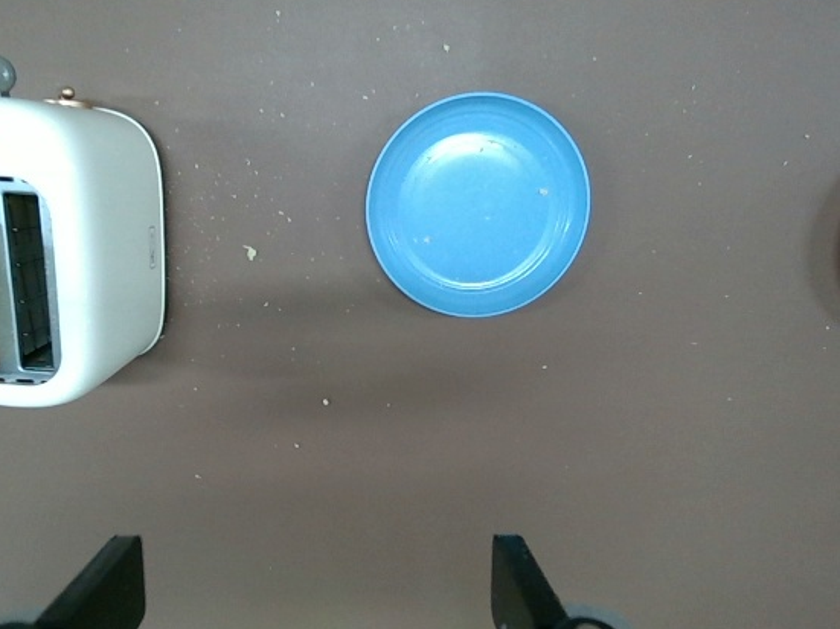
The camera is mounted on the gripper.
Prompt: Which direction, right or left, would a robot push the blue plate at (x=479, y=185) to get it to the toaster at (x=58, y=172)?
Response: left

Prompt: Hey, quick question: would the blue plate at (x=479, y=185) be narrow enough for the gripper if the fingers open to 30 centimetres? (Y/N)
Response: Y

